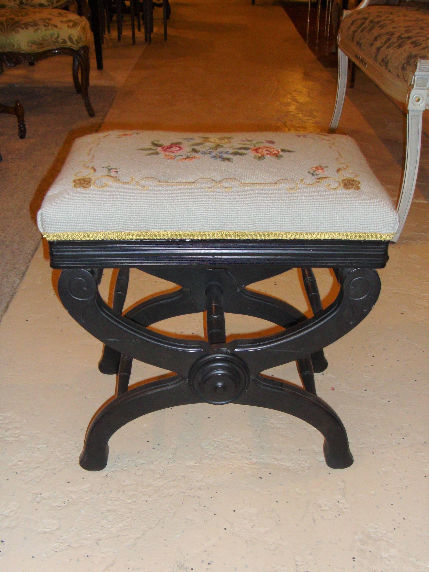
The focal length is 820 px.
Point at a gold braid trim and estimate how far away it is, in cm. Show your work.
Position in the image: (214, 236)
Opposite edges: (43, 233), (392, 236)
Apparent size = √((392 − 43)² + (236 − 233)²) = 349 px
Actual size ≈ 47.8 cm
Depth = focal length × actual size / apparent size = 820 × 47.8 / 349 = 112.3 cm
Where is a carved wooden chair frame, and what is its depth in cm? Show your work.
Position in the image: (216, 295)
Opposite edges: (83, 327), (367, 313)
Apparent size = √((367 − 83)² + (327 − 313)²) = 284 px
Actual size ≈ 42.0 cm
Depth = focal length × actual size / apparent size = 820 × 42.0 / 284 = 121.3 cm
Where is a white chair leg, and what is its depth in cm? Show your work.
Position in the image: (409, 166)
Opposite edges: (394, 242), (417, 110)
Apparent size = √((417 − 394)² + (242 − 110)²) = 134 px
Actual size ≈ 29.5 cm
Depth = focal length × actual size / apparent size = 820 × 29.5 / 134 = 180.5 cm
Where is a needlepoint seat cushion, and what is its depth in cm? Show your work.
Position in the image: (215, 188)
Opposite edges: (52, 188), (387, 194)
Apparent size = √((387 − 52)² + (194 − 188)²) = 335 px
Actual size ≈ 46.1 cm
Depth = focal length × actual size / apparent size = 820 × 46.1 / 335 = 112.8 cm
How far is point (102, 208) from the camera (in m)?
1.101
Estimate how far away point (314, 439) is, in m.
1.366
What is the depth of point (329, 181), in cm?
114.8
